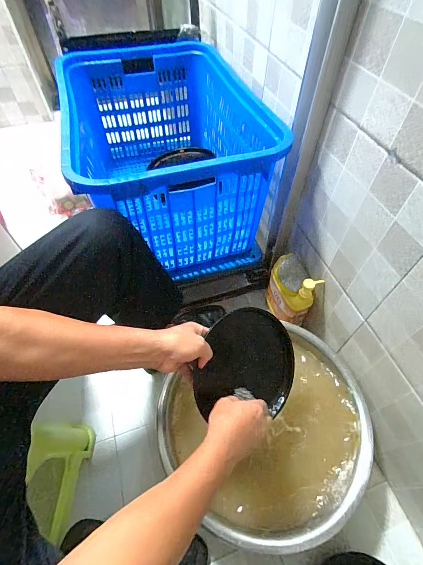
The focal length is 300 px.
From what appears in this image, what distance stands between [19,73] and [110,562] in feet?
6.126

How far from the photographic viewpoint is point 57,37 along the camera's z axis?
0.843m

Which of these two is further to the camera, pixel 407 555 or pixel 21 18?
pixel 21 18

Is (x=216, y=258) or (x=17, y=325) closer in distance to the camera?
(x=17, y=325)

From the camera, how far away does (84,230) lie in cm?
50.1

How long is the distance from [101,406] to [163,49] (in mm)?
1081

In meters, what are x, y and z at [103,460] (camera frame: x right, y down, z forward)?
(-0.260, 0.429, 0.728)

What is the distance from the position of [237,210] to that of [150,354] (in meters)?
0.406

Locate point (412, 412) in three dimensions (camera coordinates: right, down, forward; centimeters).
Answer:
(37.4, 24.1, 55.6)

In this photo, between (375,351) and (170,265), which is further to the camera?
(170,265)

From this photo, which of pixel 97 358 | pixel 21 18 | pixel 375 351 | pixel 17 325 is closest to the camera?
pixel 17 325

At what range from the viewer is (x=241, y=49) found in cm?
82.8

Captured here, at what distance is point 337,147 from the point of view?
57.2 cm

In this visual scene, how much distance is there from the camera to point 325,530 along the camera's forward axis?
55.1cm

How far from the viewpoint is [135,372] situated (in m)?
0.860

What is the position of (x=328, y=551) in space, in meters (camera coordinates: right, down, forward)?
(0.243, 0.556, 0.626)

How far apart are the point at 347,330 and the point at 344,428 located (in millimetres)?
215

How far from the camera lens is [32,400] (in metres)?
0.507

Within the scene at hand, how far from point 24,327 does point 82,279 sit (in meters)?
0.168

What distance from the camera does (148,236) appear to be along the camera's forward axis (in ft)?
2.242

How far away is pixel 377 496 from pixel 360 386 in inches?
9.46

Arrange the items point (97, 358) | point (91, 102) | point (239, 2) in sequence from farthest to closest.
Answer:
point (91, 102) > point (239, 2) > point (97, 358)

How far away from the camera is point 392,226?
49.3 centimetres
